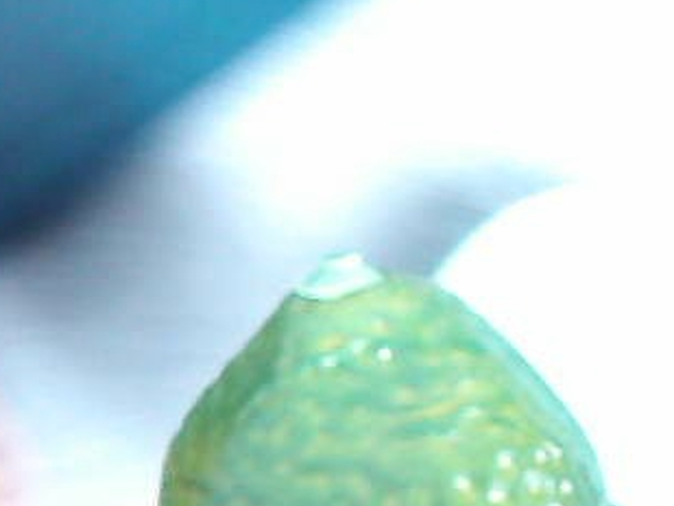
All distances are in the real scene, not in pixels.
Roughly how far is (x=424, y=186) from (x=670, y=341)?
0.094 m

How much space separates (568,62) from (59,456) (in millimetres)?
200

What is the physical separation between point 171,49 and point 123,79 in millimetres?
17

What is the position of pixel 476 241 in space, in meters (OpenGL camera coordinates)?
(0.044, 0.004, -0.307)

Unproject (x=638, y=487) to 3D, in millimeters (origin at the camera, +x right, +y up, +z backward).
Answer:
(93, -73, -299)

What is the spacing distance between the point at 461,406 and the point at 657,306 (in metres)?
0.233

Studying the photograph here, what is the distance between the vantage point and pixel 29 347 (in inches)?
10.77

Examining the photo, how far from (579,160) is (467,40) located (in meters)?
0.053

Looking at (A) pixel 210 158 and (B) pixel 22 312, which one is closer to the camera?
(B) pixel 22 312

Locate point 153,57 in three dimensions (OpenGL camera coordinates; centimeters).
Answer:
(-5.4, 5.7, -29.9)

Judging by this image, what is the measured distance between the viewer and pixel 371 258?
0.299 meters

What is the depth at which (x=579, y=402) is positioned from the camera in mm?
302

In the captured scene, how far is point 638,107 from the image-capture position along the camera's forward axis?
1.079 feet

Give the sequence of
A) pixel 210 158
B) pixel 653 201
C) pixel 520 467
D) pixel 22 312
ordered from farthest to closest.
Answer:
pixel 653 201 → pixel 210 158 → pixel 22 312 → pixel 520 467

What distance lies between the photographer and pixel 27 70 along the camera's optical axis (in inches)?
11.44

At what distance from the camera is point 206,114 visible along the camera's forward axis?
0.298 metres

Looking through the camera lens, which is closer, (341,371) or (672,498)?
(341,371)

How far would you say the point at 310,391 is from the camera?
0.332 feet

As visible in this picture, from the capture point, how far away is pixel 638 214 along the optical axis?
32.0 cm

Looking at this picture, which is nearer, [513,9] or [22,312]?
[22,312]

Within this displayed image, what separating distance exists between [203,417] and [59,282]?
7.11 inches

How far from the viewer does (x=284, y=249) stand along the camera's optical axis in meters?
0.294

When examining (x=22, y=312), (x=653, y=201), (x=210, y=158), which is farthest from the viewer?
(x=653, y=201)
